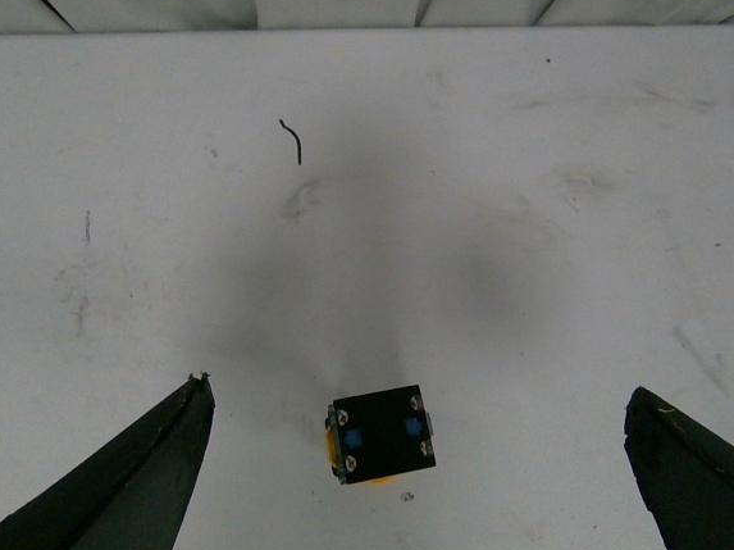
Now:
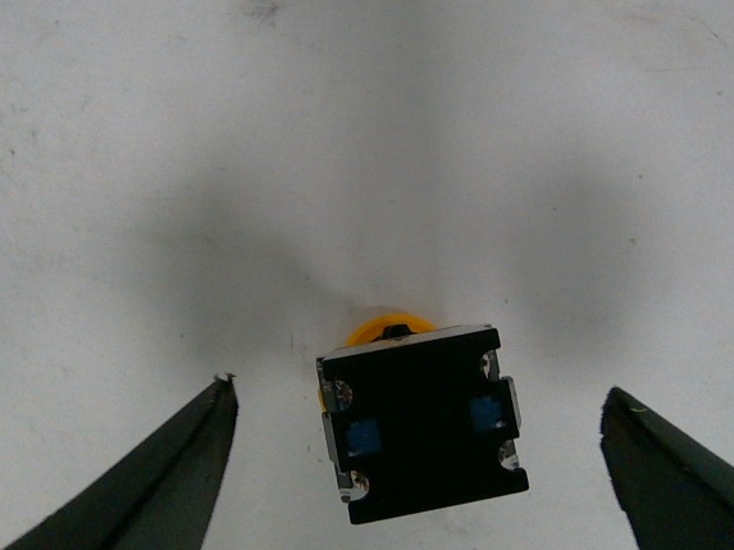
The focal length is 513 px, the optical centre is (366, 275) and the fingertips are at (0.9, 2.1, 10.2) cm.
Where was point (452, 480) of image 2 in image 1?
[398, 460]
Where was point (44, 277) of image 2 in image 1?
[143, 375]
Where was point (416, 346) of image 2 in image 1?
[379, 393]
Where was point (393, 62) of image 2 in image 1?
[370, 243]
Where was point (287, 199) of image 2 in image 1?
[303, 327]
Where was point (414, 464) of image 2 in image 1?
[378, 452]
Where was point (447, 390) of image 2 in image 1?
[394, 414]
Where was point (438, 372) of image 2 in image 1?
[390, 406]
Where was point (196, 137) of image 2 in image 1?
[247, 288]
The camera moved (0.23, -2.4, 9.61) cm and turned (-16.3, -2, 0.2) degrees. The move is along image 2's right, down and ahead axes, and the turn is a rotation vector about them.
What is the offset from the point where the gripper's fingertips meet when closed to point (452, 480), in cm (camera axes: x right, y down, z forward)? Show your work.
In image 1: (398, 460)
Lens distortion: small
With the camera's turn undone = (398, 460) rotated by (16.3, 2, -0.2) degrees = (414, 307)
Shift in y = 307 - 480 = -173 px
Pixels from centre = 307 - 275 = 32 px
Depth = (focal length * move down - pixels from centre * move ahead) / shift = (513 * (-2.4) - 32 * 9.61) / (-173) = (-1231.2 - 307.52) / (-173) = -1538.72 / (-173) = 8.9 cm
Right of the camera = (x - centre x) * depth / focal length = (452 - 366) * 8.9 / 513 = 1.5 cm
Down from the camera = (y - centre y) * depth / focal length = (480 - 275) * 8.9 / 513 = 3.6 cm
Offset = (right, down, depth) - fingertips = (1.5, 3.6, 8.9) - (0.9, 2.1, 10.2) = (0.6, 1.5, -1.3) cm
If I closed now, would that point be between the fingertips? yes
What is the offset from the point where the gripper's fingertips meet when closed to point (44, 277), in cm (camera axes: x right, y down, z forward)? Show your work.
In image 1: (143, 375)
Lens distortion: small
With the camera's turn undone = (143, 375) rotated by (16.3, 2, -0.2) degrees = (167, 228)
Shift in x = 167 - 44 = 123 px
Pixels from centre = 167 - 366 = -199 px
Depth = (focal length * move right - pixels from centre * move ahead) / shift = (513 * 0.23 - (-199) * 9.61) / 123 = (117.99 - (-1912.39)) / 123 = 2030.38 / 123 = 16.5 cm
Right of the camera = (x - centre x) * depth / focal length = (44 - 366) * 16.5 / 513 = -10.4 cm
Down from the camera = (y - centre y) * depth / focal length = (277 - 275) * 16.5 / 513 = 0.1 cm
Offset = (right, down, depth) - fingertips = (-10.4, 0.1, 16.5) - (0.9, 2.1, 10.2) = (-11.3, -2.0, 6.3) cm
If I closed now, would that point be between the fingertips? no
